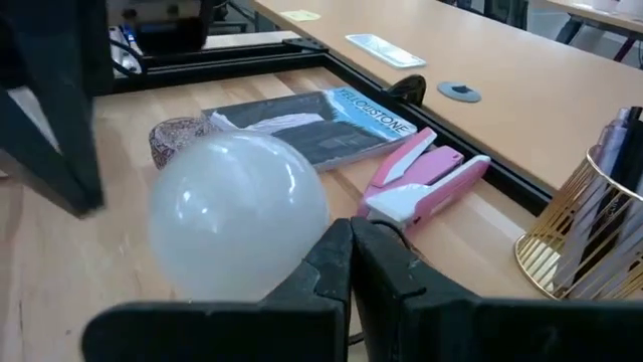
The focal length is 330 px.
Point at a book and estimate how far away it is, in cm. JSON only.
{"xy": [338, 127], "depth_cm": 38.3}
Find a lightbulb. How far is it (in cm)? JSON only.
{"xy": [239, 217], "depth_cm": 9.9}
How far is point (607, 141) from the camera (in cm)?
22.0
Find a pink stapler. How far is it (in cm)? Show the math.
Position in the image: (420, 181)
Edges: (396, 150), (440, 208)
Apparent span = √((440 − 396)² + (208 − 150)²) = 73 px
Actual span ≈ 7.0 cm
Depth = focal length × actual span / apparent span = 330 × 7.0 / 73 = 31.6 cm
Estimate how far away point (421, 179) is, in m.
0.292
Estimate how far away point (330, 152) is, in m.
0.342
